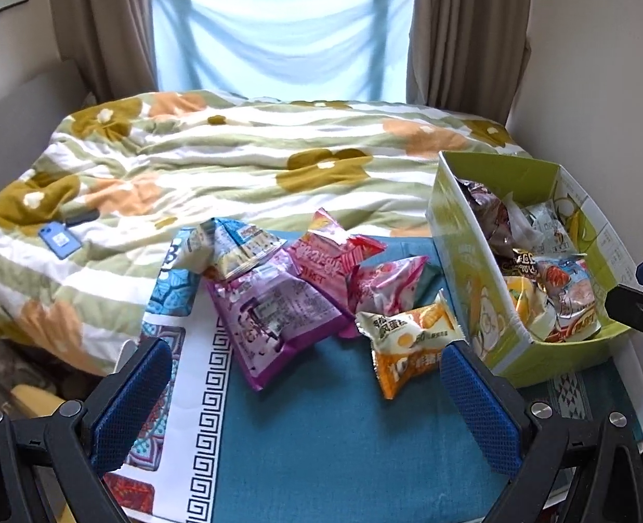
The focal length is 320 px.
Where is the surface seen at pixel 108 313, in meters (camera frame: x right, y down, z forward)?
(-0.474, 0.119, 0.595)

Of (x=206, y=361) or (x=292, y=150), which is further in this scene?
(x=292, y=150)

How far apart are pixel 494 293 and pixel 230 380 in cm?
29.0

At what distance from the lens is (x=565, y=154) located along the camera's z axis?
0.89 meters

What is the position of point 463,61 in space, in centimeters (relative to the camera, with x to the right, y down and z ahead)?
(62.9, -85.7, 109.5)

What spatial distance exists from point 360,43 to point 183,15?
2.625 feet

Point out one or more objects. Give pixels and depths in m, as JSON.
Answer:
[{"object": "blue table mat", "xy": [334, 442], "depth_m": 0.288}, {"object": "blue phone", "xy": [61, 239], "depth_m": 0.661}, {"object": "floral quilt", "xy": [230, 161], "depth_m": 0.914}, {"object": "green cardboard box", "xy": [464, 255], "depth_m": 0.347}]

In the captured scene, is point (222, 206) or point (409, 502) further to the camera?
point (222, 206)

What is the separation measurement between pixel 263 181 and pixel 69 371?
943 mm

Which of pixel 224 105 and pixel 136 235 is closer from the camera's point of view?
pixel 136 235

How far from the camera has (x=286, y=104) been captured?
1.14m

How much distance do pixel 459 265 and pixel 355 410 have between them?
8.21 inches

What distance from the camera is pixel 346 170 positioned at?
2.843 feet

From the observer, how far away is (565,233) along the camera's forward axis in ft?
1.30

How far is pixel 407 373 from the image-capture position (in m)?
0.30

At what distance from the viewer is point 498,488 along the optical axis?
0.782ft

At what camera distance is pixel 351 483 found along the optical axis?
25.9 centimetres

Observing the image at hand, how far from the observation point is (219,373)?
0.33m
